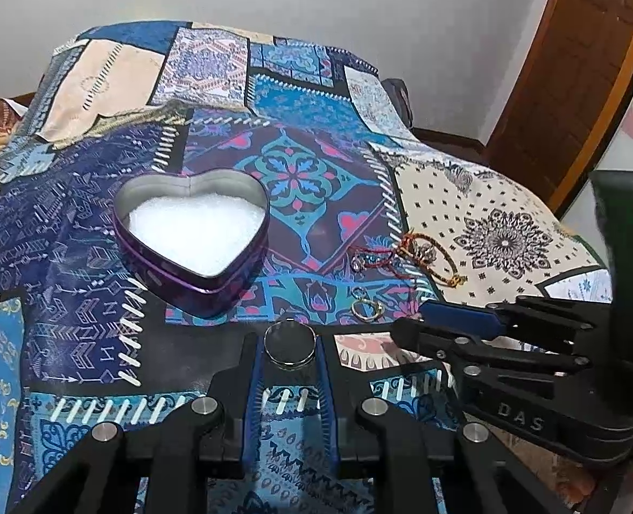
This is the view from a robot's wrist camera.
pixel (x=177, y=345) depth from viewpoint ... 0.157 m
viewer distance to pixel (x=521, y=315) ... 0.165 m
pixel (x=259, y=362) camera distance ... 0.102 m
